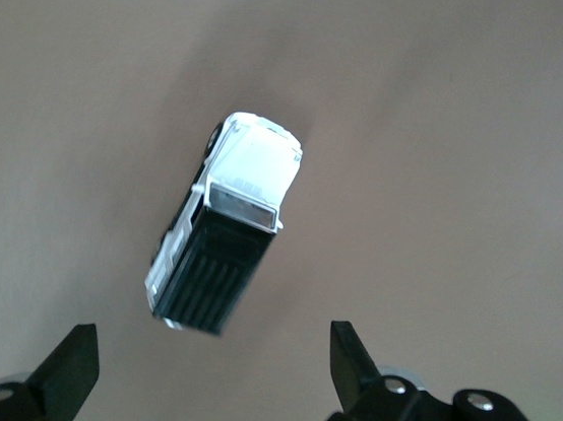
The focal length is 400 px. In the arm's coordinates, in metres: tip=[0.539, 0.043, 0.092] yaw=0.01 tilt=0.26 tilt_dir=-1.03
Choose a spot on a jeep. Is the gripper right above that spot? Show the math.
Jeep: at (223, 228)
Spot straight below the gripper: (208, 267)
Offset right in the picture ≈ 0.008 m
Offset up in the picture ≈ 0.022 m
Picture right, in the arm's axes = (cos(yaw), sin(yaw)) = (cos(0.01), sin(0.01)) = (1.000, 0.010)
Picture up, in the arm's axes = (-sin(yaw), cos(yaw)) = (-0.010, 1.000)
Move = offset right × picture right + offset up × picture up = 0.008 × (1.000, 0.010) + 0.022 × (-0.010, 1.000) = (0.008, 0.022) m
New position = tip + move = (0.539, 0.043) + (0.008, 0.022) = (0.547, 0.065) m
Distance to move = √(0.008² + 0.022²) = 0.023 m
Lined up (within 0.02 m)? 0.023 ≥ 0.02, so no
